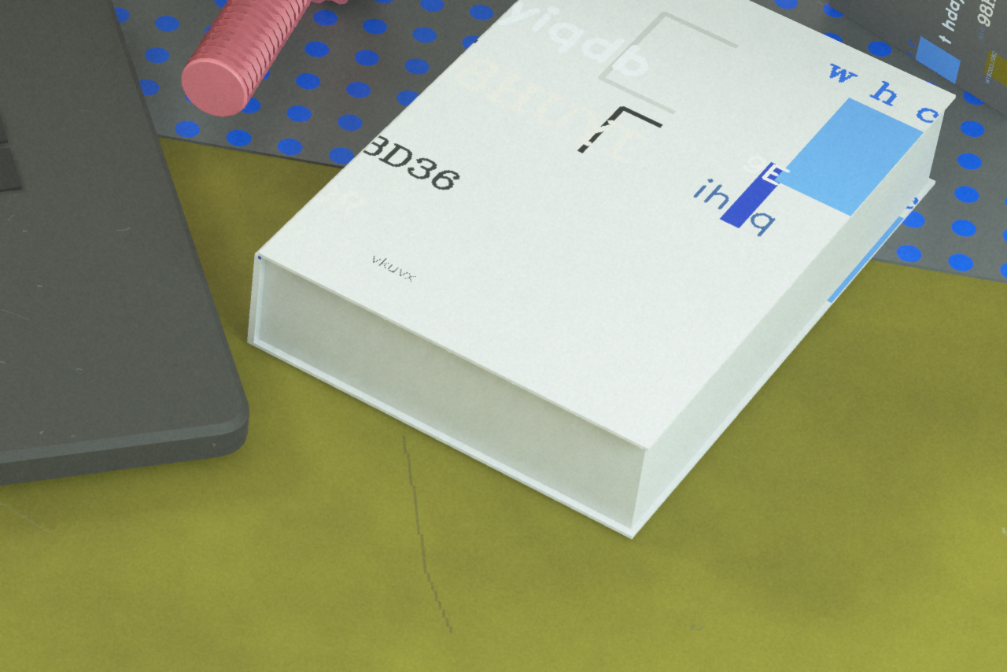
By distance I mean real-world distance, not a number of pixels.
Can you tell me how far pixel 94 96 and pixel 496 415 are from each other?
161 mm

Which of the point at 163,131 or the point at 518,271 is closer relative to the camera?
the point at 518,271

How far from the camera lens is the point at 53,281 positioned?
3.516 feet

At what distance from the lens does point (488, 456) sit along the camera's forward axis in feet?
3.470

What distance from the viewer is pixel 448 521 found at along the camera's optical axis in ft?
3.420

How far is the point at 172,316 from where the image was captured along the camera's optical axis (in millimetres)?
1067

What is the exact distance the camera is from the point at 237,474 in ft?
3.433

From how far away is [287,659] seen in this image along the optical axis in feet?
3.291

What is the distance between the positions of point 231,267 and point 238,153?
4.6 cm

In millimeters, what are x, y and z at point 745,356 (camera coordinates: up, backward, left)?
(-5, -1067, -63)

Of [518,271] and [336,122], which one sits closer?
[518,271]

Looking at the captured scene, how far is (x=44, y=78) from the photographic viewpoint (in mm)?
1130

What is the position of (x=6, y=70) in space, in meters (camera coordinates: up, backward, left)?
(0.073, -1.130, 0.136)

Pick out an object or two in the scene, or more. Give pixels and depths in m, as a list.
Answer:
- book [599, 237]: 1.075 m

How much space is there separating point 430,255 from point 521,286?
25 mm

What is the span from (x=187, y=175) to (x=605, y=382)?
0.506 feet

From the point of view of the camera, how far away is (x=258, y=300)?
106.9cm
